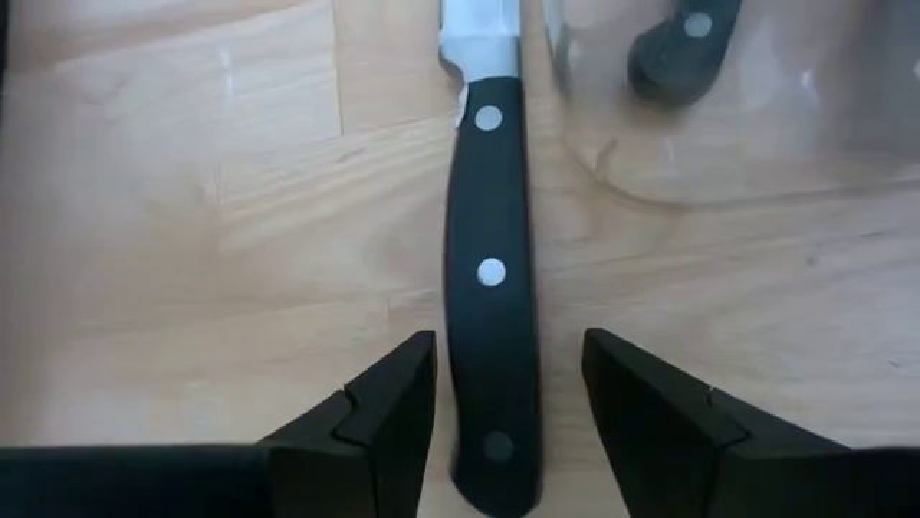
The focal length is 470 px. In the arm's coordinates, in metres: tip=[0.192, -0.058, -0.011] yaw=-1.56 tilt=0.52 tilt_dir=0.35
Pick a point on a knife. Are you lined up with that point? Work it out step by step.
Knife: at (489, 338)
Where the gripper would land: (506, 345)
Gap right in the picture ≈ -0.003 m
Gap up in the picture ≈ 0.002 m
Picture right, in the arm's axes = (cos(yaw), sin(yaw)) = (cos(-1.56), sin(-1.56)) = (0.011, -1.000)
Picture up, in the arm's axes = (-sin(yaw), cos(yaw)) = (1.000, 0.011)
Move = gap right × picture right + gap up × picture up = -0.003 × (0.011, -1.000) + 0.002 × (1.000, 0.011) = (0.002, 0.003) m
Goal = tip + move = (0.192, -0.058) + (0.002, 0.003) = (0.194, -0.055) m
Distance to move = √(0.002² + 0.003²) = 0.004 m
Lined up (within 0.02 m)? 0.004 < 0.02, so yes
